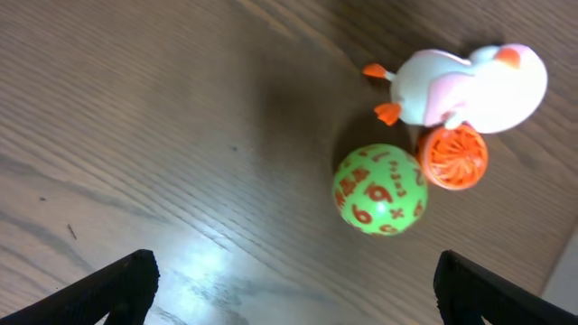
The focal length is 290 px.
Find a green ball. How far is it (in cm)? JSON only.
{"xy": [380, 183], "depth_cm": 18.6}
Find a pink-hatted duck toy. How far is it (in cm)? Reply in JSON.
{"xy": [482, 90], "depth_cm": 20.7}
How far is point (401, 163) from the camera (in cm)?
19.2
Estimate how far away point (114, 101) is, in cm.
23.5
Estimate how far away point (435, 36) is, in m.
0.250
